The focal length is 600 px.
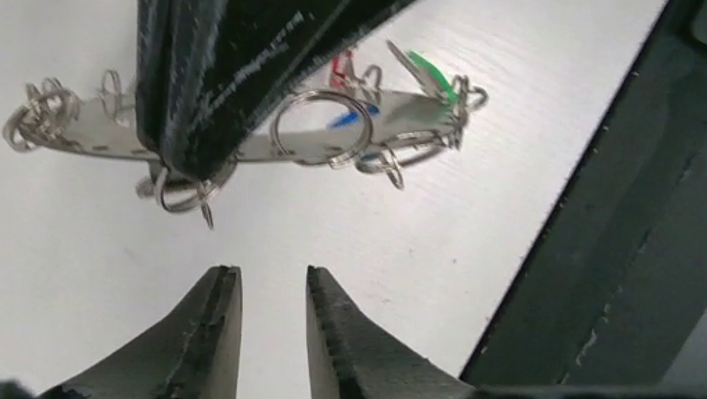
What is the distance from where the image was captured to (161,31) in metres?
0.092

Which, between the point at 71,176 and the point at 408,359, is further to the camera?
the point at 71,176

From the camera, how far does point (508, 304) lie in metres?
0.400

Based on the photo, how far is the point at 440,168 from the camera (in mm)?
368

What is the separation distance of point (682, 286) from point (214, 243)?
1.001ft

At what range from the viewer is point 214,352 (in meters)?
0.089

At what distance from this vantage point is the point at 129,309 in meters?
0.353

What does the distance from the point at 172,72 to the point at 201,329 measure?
0.042 meters

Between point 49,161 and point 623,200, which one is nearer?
point 49,161

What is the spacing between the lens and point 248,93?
10.4 centimetres

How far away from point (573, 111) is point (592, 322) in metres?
0.140

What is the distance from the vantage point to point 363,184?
361mm

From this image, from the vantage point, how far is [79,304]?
34.7cm

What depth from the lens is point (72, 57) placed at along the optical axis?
1.026 ft

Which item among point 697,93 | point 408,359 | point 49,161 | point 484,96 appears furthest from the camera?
point 697,93

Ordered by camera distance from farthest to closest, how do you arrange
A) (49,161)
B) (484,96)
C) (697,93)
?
1. (697,93)
2. (484,96)
3. (49,161)

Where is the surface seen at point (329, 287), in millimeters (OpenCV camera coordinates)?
(-5, 18, 126)

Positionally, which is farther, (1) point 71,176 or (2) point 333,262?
(2) point 333,262

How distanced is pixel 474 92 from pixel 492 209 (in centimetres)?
7.3

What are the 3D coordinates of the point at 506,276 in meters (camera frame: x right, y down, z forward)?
(0.095, 0.049, 0.394)

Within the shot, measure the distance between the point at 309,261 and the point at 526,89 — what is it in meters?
0.162

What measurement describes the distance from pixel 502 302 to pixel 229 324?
12.56 inches

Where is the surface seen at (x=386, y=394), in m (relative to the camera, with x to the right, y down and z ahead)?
(0.004, 0.023, 0.073)
